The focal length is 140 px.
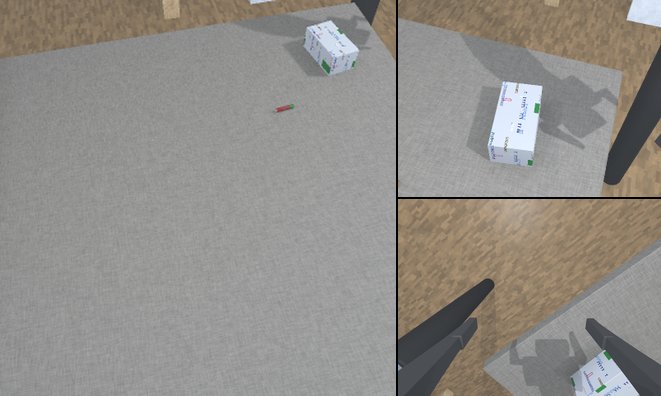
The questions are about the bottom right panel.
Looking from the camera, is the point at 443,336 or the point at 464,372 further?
the point at 464,372

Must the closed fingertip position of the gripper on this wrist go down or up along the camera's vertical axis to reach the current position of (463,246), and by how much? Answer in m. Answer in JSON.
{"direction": "up", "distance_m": 0.363}

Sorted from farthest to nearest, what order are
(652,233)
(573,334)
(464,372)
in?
(464,372), (652,233), (573,334)

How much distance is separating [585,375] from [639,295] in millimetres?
192

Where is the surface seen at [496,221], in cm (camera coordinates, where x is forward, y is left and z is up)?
(86.9, 20.5, 48.1)

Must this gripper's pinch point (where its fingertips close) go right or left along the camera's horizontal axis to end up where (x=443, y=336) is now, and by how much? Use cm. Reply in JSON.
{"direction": "left", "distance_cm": 24.7}

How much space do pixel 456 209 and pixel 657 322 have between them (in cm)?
107.8

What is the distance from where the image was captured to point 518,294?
103.0 centimetres

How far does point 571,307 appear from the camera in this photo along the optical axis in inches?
10.40

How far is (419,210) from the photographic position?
84.3cm

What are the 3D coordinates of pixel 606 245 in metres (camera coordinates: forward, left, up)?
(0.927, -0.517, 0.348)

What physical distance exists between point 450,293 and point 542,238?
30.11 inches

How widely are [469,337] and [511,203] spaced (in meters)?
0.947

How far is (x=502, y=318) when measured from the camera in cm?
109.4

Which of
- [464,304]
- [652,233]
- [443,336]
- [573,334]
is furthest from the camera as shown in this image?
[652,233]

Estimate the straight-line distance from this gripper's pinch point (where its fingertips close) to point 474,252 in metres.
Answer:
0.938

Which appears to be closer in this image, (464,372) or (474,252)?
(474,252)

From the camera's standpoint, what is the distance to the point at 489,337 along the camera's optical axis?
1.150 m

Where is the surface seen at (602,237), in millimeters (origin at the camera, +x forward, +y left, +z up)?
(911, -478, 394)

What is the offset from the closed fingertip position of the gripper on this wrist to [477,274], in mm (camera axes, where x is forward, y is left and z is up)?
(846, 369, 188)

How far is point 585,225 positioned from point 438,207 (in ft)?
3.025

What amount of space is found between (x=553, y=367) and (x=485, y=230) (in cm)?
88.8

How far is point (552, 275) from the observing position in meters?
0.989

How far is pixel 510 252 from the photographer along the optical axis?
0.932 meters

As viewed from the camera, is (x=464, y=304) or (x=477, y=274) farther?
(x=477, y=274)

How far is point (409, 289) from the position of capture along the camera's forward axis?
100.3 cm

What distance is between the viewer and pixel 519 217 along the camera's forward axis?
865 millimetres
